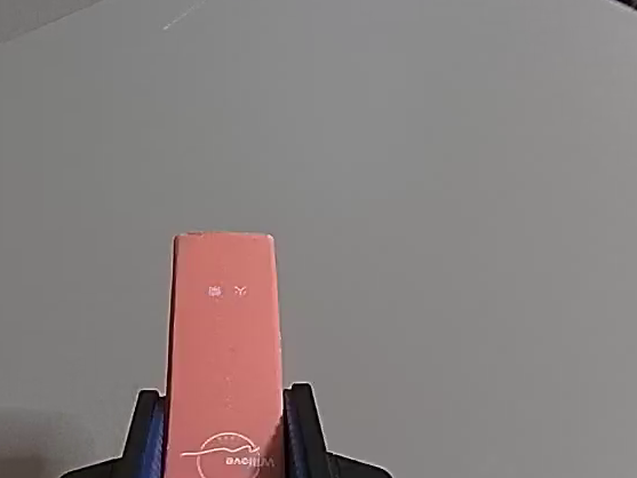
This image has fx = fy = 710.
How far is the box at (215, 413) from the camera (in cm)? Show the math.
Actual size ~ 1.9 cm
Opposite edges: (164, 413), (284, 413)
Apparent size = 284 - 164 = 120 px
Depth = focal length * actual size / apparent size = 710 * 1.9 / 120 = 11.2 cm
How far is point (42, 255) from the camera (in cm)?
26.4
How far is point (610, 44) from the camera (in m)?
0.311
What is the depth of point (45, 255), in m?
0.264
